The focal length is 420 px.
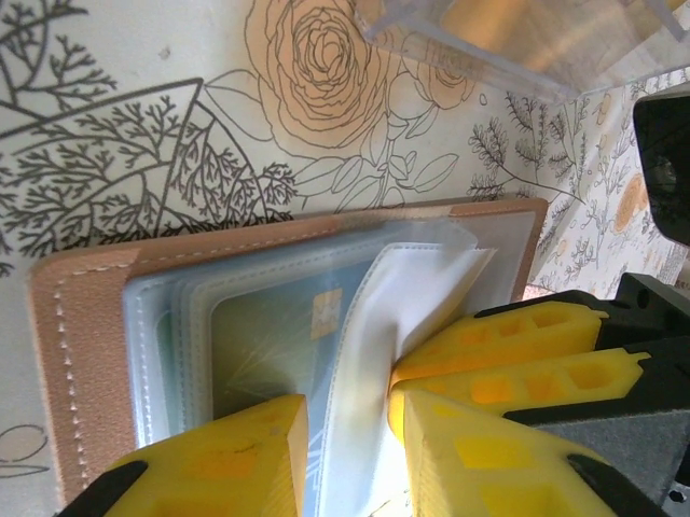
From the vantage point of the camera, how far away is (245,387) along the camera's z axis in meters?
0.08

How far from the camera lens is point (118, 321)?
0.07 m

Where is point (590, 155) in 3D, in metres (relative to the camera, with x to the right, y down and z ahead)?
(0.115, -0.049, 0.198)

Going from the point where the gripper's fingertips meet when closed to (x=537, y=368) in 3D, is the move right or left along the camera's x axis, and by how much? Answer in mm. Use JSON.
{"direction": "right", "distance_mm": 47}

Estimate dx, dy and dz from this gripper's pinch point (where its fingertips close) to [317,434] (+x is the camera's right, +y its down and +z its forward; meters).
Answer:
(-0.010, 0.010, 0.011)

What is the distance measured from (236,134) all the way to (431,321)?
83 mm

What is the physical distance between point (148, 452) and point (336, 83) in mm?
78

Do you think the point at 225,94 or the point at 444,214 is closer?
the point at 225,94

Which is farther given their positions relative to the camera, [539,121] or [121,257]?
[539,121]

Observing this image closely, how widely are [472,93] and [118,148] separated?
9.6 cm

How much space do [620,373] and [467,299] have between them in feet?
0.17

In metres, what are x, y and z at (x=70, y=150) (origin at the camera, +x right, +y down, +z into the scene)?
(-0.041, -0.016, 0.061)

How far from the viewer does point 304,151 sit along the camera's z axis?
89 mm

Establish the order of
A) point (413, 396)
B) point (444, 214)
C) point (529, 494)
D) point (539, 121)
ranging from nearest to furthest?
point (529, 494)
point (413, 396)
point (444, 214)
point (539, 121)

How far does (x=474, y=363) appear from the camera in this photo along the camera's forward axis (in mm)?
123

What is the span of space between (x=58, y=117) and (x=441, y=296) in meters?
0.10

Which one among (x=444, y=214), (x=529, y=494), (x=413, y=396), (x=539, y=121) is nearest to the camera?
(x=529, y=494)

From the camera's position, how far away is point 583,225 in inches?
8.89

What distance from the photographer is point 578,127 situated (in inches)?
7.03

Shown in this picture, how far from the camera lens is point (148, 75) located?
0.07 m

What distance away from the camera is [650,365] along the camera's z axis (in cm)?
9.7

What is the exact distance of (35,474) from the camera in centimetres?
7.3

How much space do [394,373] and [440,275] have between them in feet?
0.10

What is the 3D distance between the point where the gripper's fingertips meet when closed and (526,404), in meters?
0.04

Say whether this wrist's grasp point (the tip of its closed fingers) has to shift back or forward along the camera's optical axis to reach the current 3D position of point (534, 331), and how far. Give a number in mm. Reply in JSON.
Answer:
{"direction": "forward", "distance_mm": 32}

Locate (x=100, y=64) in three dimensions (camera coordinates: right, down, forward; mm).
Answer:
(-36, -28, 60)

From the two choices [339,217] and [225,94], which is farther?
[339,217]
